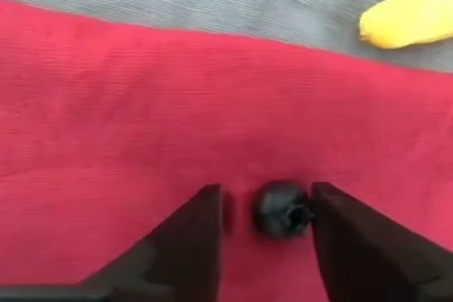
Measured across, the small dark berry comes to 1.4 cm.
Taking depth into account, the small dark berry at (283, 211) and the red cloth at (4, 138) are 6.7 cm apart.
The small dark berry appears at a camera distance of 10.1 cm.
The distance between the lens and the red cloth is 9.5 cm.
